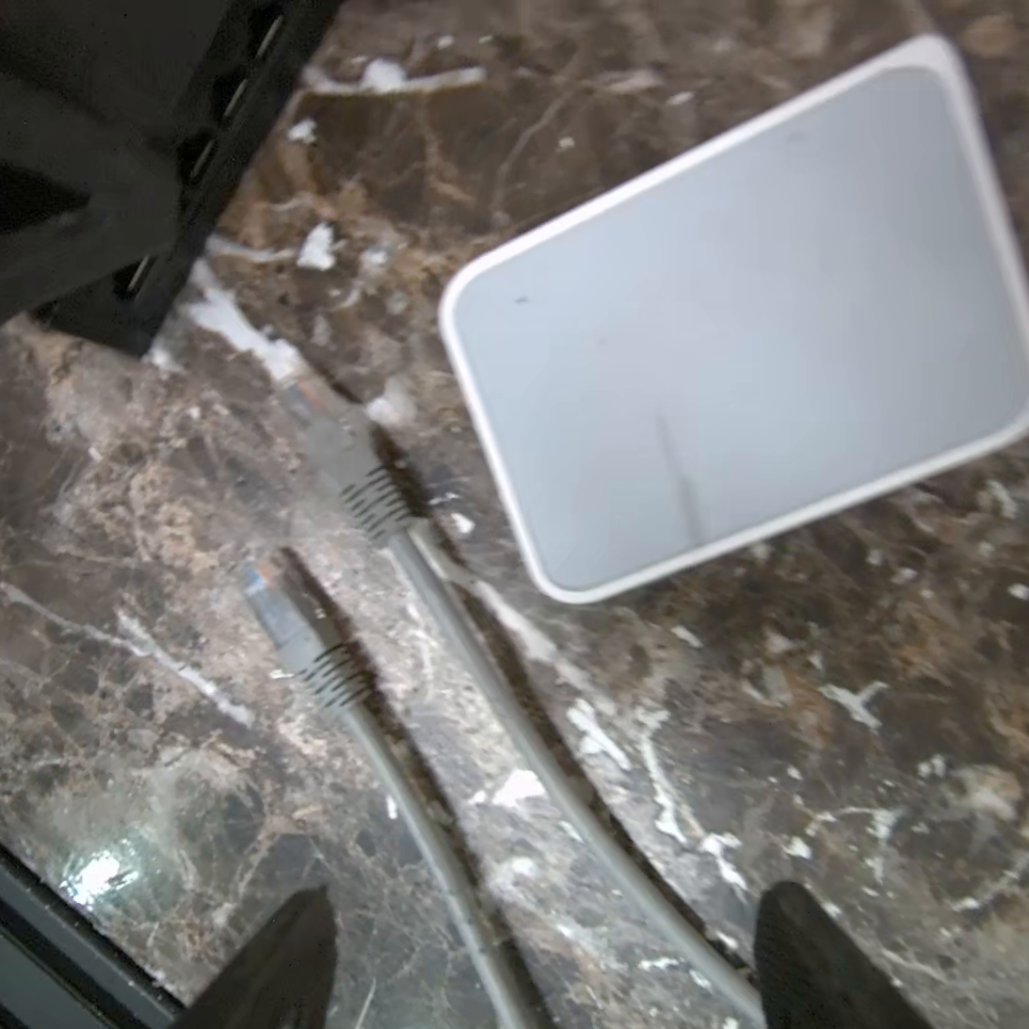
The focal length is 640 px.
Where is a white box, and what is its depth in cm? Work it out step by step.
Position in the image: (740, 313)
Edges: (476, 429), (1010, 222)
Span in the image = √((1010 - 476)² + (429 - 222)²) = 573 px
Physical span ≈ 10.5 cm
Distance from the camera = focal length · physical span / span in the image = 640 · 10.5 / 573 = 11.7 cm
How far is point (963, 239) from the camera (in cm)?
11.6
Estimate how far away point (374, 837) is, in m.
0.172
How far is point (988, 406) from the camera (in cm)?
11.8
